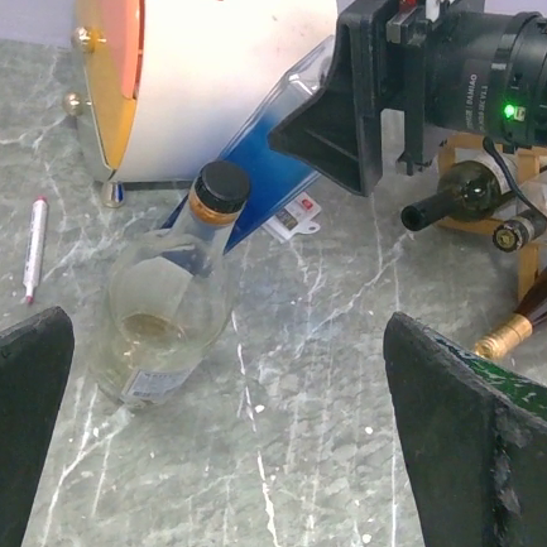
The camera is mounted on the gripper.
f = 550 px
> How far forward along the tool axis does the white pen @ (36, 245) sit relative to the gripper's fingertips (centimetres)?
23.7
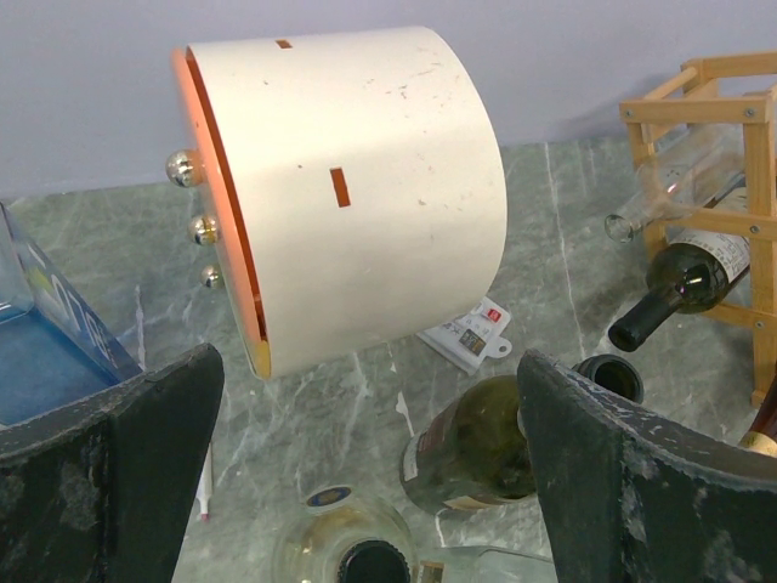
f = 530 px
> How far forward along the tool axis does the white drum @ (362, 193) sit relative to the gripper's fingertips (centimetres)?
15.2
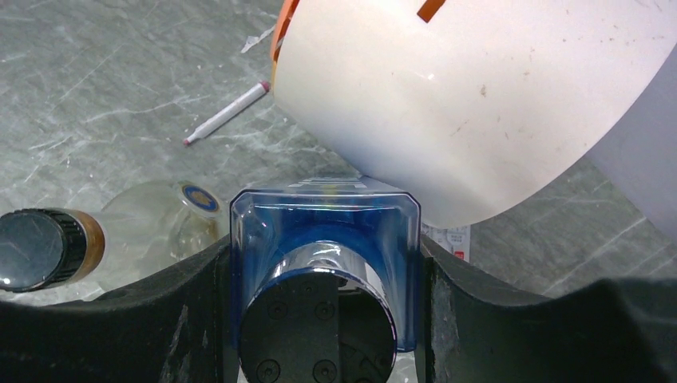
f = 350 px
> How far forward along the tool axis does the white drum @ (479, 103) sit relative to the gripper's fingertips (centimetres)?
6.6
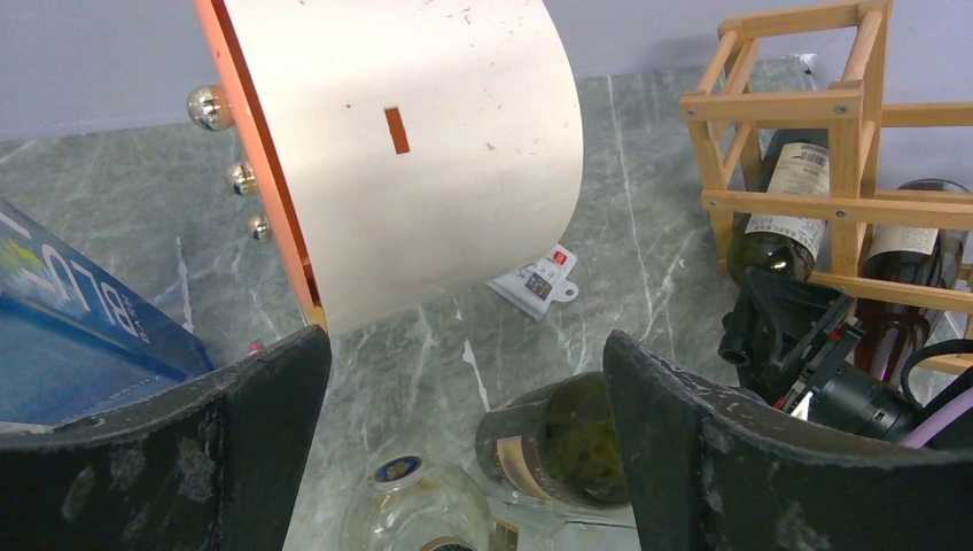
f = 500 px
> How far forward along the tool axis does the blue box @ (70, 333) sit relative to the gripper's fingertips (centimetres)?
2.2
